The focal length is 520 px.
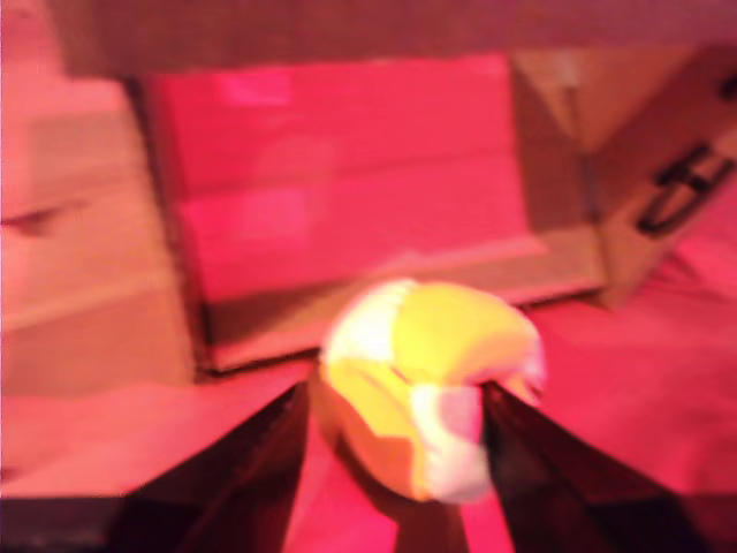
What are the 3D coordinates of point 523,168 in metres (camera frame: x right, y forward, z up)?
(0.052, 0.179, 0.039)

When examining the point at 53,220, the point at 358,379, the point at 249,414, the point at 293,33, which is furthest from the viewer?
the point at 53,220

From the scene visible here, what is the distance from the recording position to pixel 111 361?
6.18 inches

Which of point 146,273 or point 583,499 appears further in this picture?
point 146,273

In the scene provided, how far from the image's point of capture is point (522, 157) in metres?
0.179

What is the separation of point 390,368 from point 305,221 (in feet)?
0.206

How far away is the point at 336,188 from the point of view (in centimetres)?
16.4

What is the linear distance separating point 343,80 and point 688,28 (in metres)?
0.100

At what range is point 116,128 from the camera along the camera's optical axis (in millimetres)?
221

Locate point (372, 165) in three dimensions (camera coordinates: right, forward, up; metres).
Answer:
(0.000, 0.167, 0.037)

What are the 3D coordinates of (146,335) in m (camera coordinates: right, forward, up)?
(-0.070, 0.163, -0.017)

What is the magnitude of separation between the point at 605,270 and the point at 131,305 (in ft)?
0.530

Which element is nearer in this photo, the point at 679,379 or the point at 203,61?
the point at 203,61

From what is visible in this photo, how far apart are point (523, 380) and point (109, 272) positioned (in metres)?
0.137

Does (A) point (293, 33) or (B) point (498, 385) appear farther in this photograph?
(B) point (498, 385)

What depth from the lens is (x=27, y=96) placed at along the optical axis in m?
0.230

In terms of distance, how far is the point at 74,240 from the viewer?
0.182 metres

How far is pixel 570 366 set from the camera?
175 mm

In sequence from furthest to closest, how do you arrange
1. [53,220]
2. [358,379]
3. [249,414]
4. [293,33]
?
[53,220], [249,414], [358,379], [293,33]

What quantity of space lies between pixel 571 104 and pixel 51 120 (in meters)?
0.210

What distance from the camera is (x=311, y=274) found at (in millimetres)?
160

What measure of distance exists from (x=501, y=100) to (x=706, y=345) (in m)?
0.113

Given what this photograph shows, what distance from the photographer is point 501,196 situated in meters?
0.177
